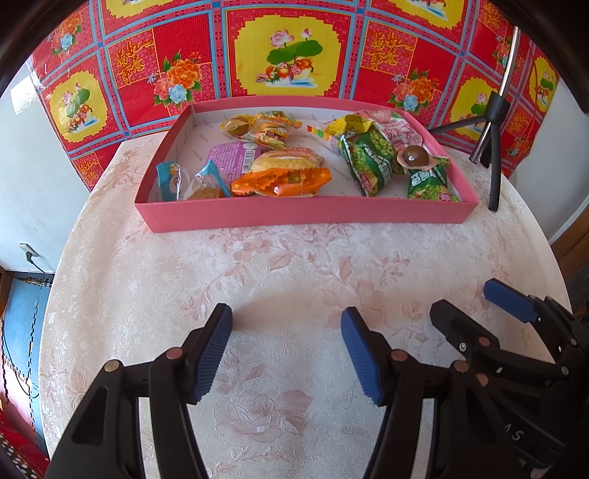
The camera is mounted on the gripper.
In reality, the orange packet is 15 millimetres wide.
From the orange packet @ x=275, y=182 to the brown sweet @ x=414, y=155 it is 132 millimetres.
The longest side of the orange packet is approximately 51 millimetres.
